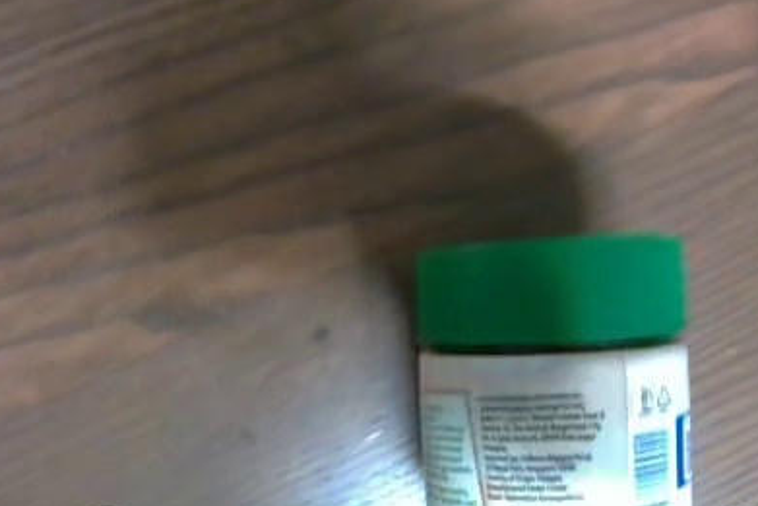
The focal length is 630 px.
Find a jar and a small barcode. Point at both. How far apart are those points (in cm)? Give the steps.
Jar: pixel (553, 456), depth ≈ 13.4 cm
Small barcode: pixel (656, 448), depth ≈ 13.6 cm
Gap in the image plane ≈ 2.3 cm
Depth gap = 13.6 − 13.4 = 0.2 cm
Total distance = √(gap in the image plane² + depth gap²) = √(2.3² + 0.2²) = 2.3 cm
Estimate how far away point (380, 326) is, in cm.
19.2
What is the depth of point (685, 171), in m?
0.20
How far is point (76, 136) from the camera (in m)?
0.18
